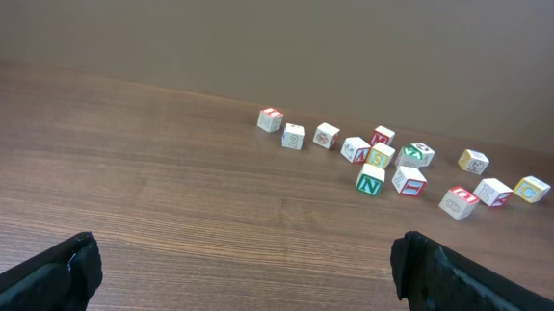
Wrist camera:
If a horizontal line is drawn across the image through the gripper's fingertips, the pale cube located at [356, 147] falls above it.
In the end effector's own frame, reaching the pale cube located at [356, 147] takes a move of 6.5 in right, 6.2 in down and 14.4 in forward.
